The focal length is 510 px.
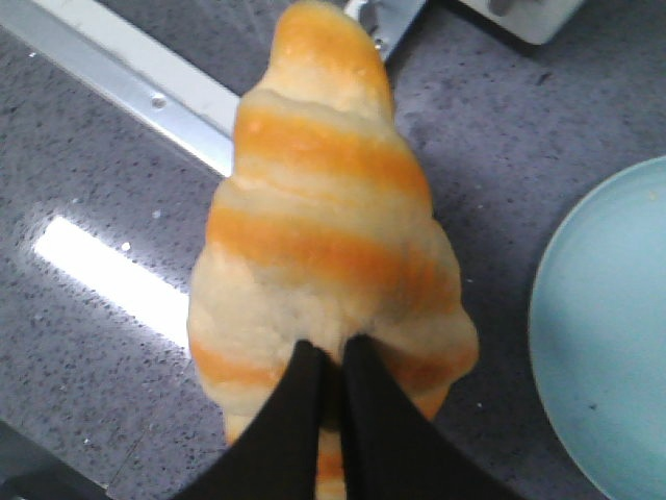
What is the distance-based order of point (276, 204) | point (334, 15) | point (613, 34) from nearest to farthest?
point (276, 204), point (334, 15), point (613, 34)

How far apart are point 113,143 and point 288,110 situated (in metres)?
0.21

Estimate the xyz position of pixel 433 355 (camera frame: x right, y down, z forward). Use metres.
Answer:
(0.024, 0.028, 0.124)

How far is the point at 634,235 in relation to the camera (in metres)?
0.30

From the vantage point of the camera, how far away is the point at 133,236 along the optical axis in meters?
0.29

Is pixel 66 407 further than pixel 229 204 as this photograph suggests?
Yes

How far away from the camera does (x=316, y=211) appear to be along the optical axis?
0.371 feet

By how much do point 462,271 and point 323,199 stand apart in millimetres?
198

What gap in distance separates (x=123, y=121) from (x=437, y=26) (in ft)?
0.64

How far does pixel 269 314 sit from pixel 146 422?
0.20m

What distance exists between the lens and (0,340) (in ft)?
0.92

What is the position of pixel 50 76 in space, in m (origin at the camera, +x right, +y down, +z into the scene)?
(-0.166, -0.094, 0.298)

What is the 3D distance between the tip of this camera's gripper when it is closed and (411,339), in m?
0.02

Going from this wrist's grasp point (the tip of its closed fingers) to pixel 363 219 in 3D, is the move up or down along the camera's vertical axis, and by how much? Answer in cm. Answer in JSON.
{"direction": "up", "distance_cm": 3.6}

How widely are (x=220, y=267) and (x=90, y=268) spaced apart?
0.20 meters

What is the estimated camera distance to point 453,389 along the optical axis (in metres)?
0.29

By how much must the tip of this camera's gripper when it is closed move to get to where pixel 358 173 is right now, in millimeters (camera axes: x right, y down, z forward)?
(4, -47, 0)

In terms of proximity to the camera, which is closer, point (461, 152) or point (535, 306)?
point (535, 306)

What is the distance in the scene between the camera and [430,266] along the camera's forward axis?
0.409 ft

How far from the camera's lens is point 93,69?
0.27 metres

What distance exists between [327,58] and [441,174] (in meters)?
0.18

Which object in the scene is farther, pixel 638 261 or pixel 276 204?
pixel 638 261

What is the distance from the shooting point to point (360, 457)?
3.08 inches

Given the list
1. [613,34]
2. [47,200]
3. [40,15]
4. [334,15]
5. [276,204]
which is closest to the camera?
[276,204]

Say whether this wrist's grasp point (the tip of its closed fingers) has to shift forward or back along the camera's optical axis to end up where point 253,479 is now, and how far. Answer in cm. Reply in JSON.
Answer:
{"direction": "back", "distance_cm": 5.2}

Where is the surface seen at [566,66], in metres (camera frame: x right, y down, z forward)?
(0.140, -0.105, 0.312)

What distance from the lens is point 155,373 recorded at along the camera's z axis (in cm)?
28.2
